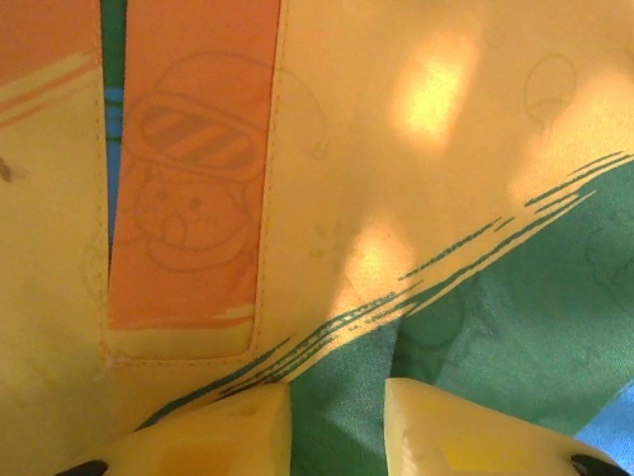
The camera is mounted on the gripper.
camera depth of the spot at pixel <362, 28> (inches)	3
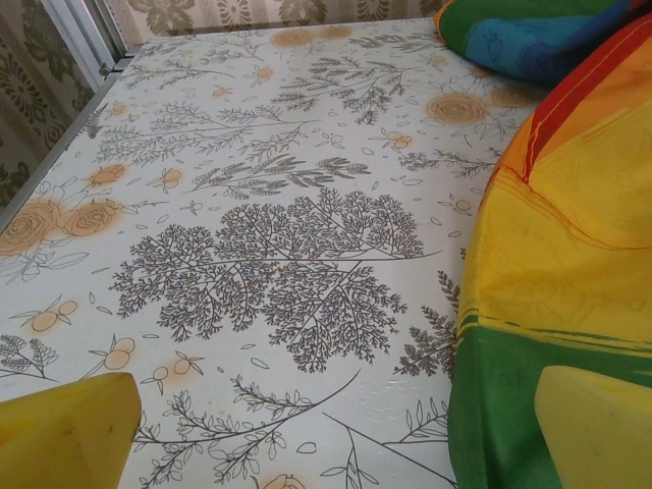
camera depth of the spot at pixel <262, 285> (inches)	7
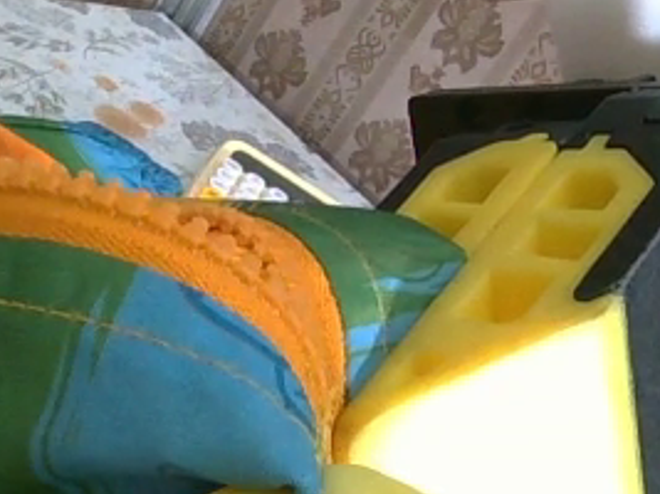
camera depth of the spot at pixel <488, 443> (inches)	5
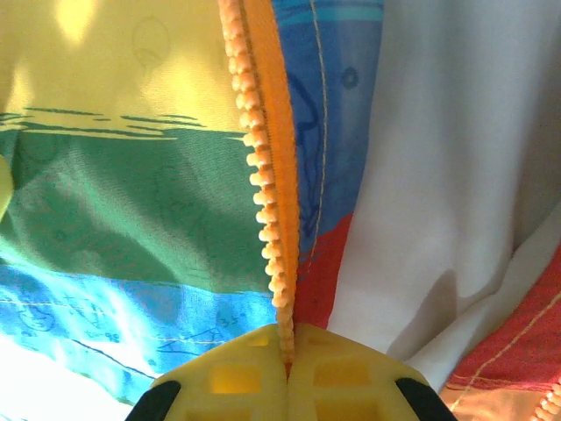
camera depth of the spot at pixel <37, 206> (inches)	4
